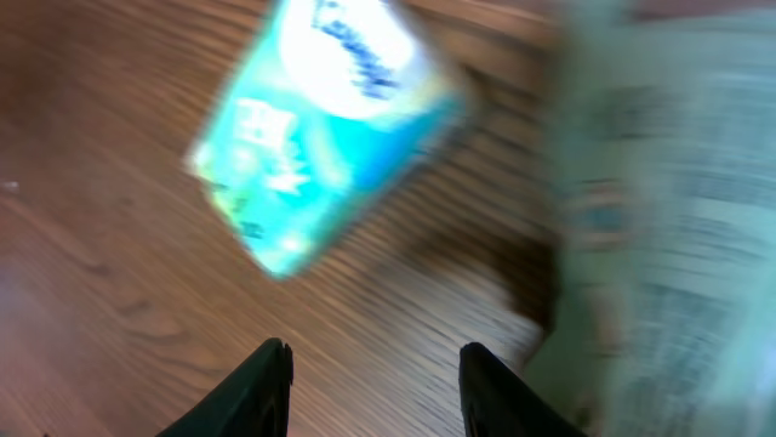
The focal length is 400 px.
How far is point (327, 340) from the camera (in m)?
0.144
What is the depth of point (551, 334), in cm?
10.6
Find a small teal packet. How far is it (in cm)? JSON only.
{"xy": [346, 97], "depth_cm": 8.9}
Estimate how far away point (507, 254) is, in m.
0.107
